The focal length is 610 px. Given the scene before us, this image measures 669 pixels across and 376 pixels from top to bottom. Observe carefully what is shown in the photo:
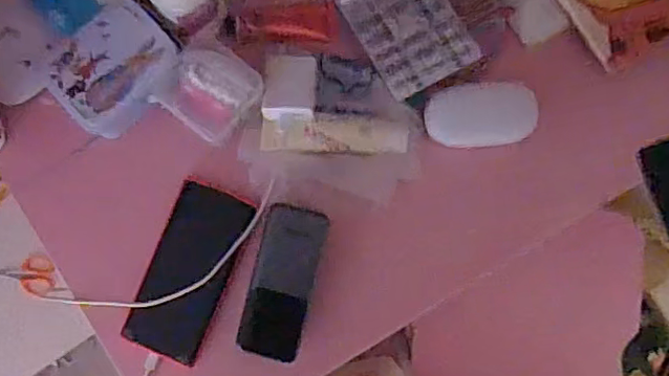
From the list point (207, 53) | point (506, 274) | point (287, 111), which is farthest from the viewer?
point (506, 274)

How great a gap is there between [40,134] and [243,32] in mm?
213

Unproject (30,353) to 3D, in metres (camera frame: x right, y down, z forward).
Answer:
(-0.435, 0.238, 0.816)

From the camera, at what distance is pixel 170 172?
54.7cm

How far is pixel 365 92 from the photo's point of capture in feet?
1.861

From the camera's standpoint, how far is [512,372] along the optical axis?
844 millimetres

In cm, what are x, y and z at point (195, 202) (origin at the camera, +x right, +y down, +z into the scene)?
(-12.9, 1.4, 54.9)

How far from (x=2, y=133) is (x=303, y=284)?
0.313 meters

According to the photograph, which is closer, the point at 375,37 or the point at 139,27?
the point at 139,27

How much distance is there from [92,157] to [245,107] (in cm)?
16.1

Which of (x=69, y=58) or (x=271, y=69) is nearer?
(x=69, y=58)

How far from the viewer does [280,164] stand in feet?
1.809

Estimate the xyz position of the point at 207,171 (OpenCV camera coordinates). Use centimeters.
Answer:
(-11.8, -1.5, 54.9)

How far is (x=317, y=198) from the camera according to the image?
56.9 cm

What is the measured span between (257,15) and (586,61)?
307mm

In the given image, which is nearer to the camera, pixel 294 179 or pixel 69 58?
pixel 69 58

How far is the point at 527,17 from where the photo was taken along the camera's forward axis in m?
0.593

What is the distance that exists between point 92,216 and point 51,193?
0.143 feet

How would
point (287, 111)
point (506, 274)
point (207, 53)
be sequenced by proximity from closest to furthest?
1. point (207, 53)
2. point (287, 111)
3. point (506, 274)

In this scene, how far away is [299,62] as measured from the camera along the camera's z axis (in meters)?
0.561

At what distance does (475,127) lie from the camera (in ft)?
1.855

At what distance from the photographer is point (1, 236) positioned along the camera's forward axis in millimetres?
769

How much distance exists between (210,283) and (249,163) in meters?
0.115
